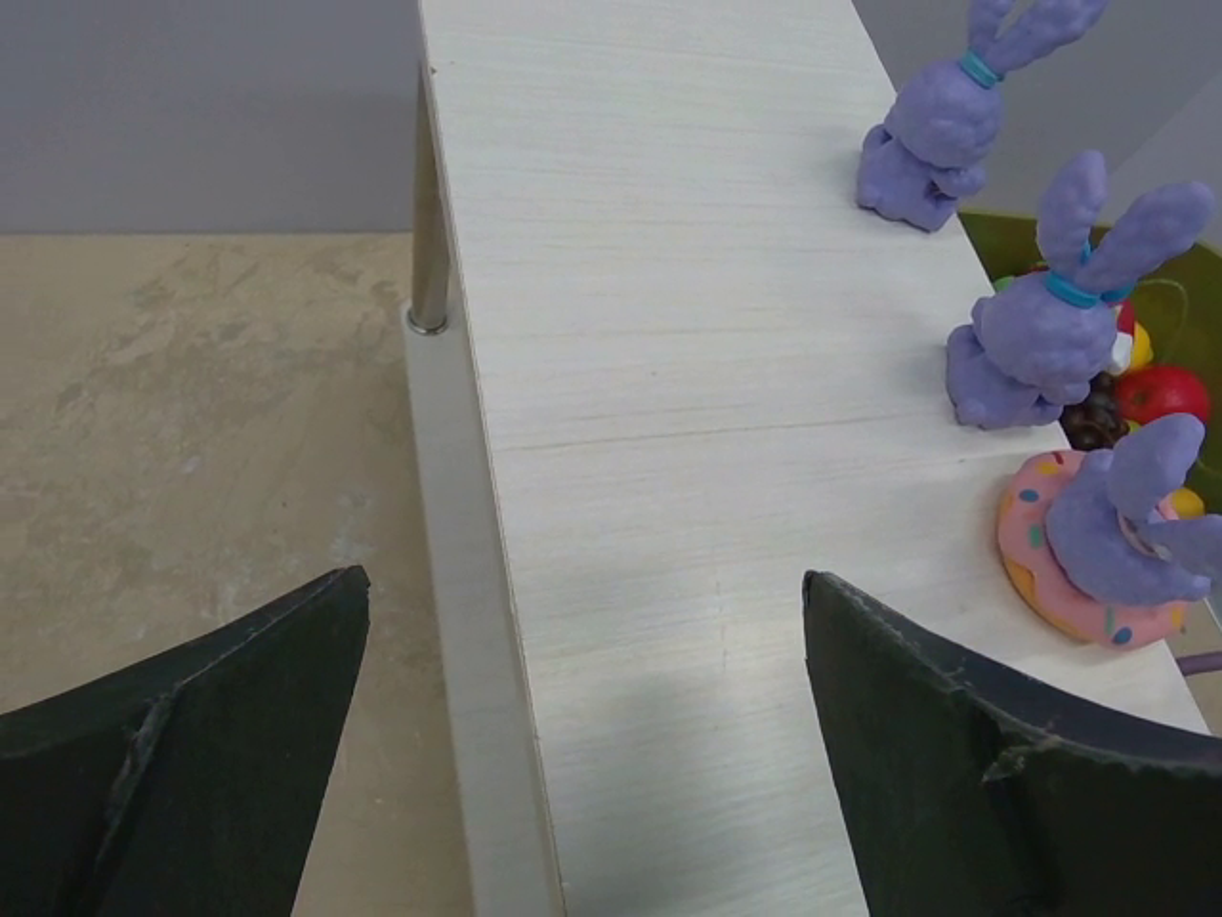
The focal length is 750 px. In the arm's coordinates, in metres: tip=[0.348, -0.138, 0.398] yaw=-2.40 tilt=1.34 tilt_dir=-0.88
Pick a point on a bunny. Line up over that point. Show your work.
Bunny: pixel (923, 157)
Spot straight below the gripper: (550, 636)
Gap right in the image ≈ 0.115 m
Gap up in the image ≈ 0.164 m
Image right, in the arm's axes = (cos(yaw), sin(yaw)) = (cos(-2.40), sin(-2.40)) = (-0.737, -0.675)
Image up, in the arm's axes = (-sin(yaw), cos(yaw)) = (0.675, -0.737)
Move = gap right × image right + gap up × image up = 0.115 × (-0.737, -0.675) + 0.164 × (0.675, -0.737) = (0.026, -0.198) m
Goal = tip + move = (0.348, -0.138) + (0.026, -0.198) = (0.374, -0.336) m
Distance to move = √(0.026² + (-0.198)²) = 0.200 m
Lined up already (within 0.02 m)? 0.200 ≥ 0.02, so no
